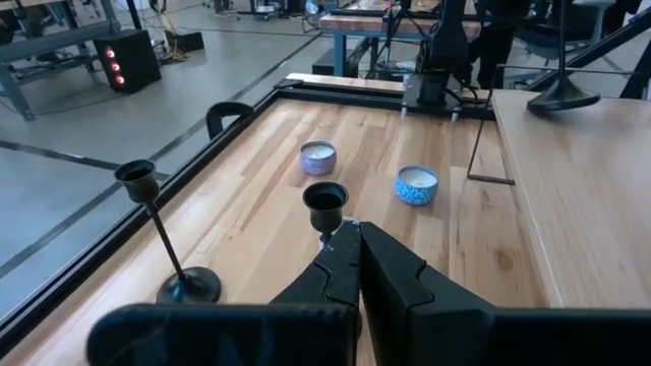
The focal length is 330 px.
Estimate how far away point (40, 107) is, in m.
3.02
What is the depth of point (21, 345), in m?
0.33
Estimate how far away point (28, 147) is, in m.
2.46
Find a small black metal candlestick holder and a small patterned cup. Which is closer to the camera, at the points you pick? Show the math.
Small black metal candlestick holder: at (193, 288), depth ≈ 36.4 cm
Small patterned cup: at (317, 150), depth ≈ 57.0 cm
Depths: 36.4 < 57.0
Closer to the camera: small black metal candlestick holder
